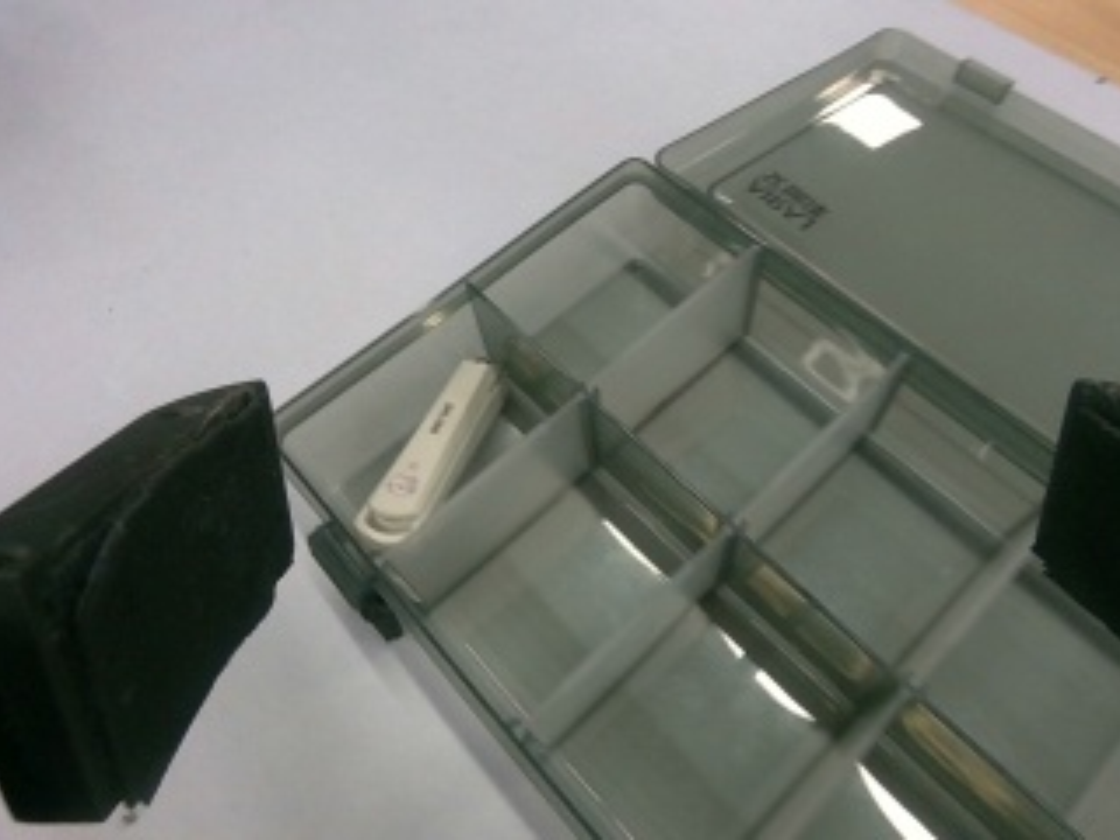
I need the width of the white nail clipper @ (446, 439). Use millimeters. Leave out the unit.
15
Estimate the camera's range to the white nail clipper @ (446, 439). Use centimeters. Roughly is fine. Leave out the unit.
19
